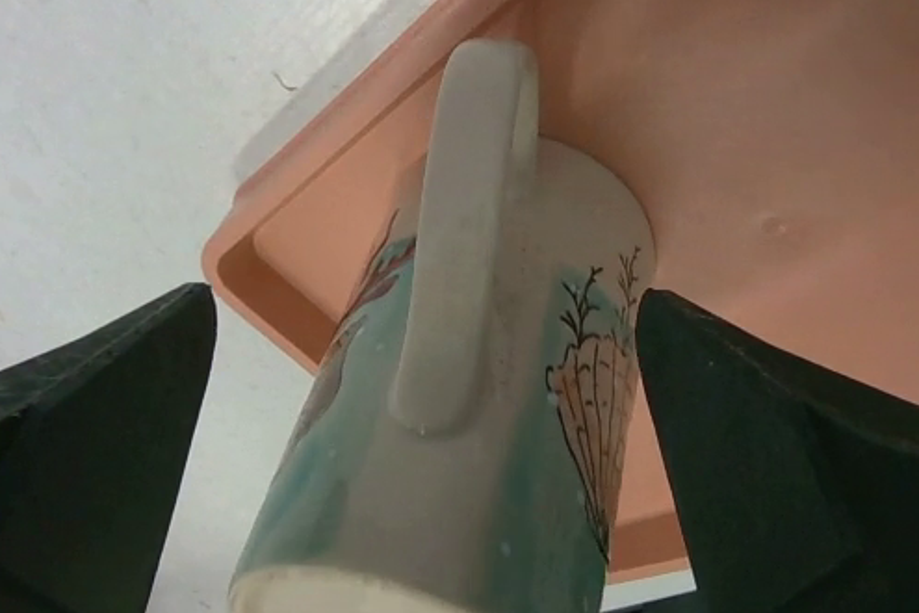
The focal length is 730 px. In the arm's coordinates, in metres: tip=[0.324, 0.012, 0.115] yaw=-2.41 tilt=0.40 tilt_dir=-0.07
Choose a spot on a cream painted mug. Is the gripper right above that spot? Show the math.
Cream painted mug: pixel (437, 513)
Where the gripper would land: (425, 297)
Gap right in the picture ≈ 0.013 m
Gap up in the picture ≈ -0.022 m
Picture right, in the arm's axes = (cos(yaw), sin(yaw)) = (cos(-2.41), sin(-2.41)) = (-0.744, -0.668)
Picture up, in the arm's axes = (-sin(yaw), cos(yaw)) = (0.668, -0.744)
Move = gap right · picture right + gap up · picture up = 0.013 · (-0.744, -0.668) + (-0.022) · (0.668, -0.744) = (-0.024, 0.008) m
New position = tip + move = (0.324, 0.012) + (-0.024, 0.008) = (0.300, 0.020) m
Length of the move = √((-0.024)² + 0.008²) = 0.025 m
Lined up (within 0.02 m)? 0.025 ≥ 0.02, so no
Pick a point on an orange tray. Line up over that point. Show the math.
Orange tray: pixel (737, 23)
Where the gripper would land: (425, 297)
Gap right in the picture ≈ 0.058 m
Gap up in the picture ≈ 0.033 m
Picture right, in the arm's axes = (cos(yaw), sin(yaw)) = (cos(-2.41), sin(-2.41)) = (-0.744, -0.668)
Picture up, in the arm's axes = (-sin(yaw), cos(yaw)) = (0.668, -0.744)
Move = gap right · picture right + gap up · picture up = 0.058 · (-0.744, -0.668) + 0.033 · (0.668, -0.744) = (-0.021, -0.063) m
New position = tip + move = (0.324, 0.012) + (-0.021, -0.063) = (0.303, -0.051) m
Length of the move = √((-0.021)² + (-0.063)²) = 0.066 m
Lined up before the move (within 0.02 m)? 0.066 ≥ 0.02, so no
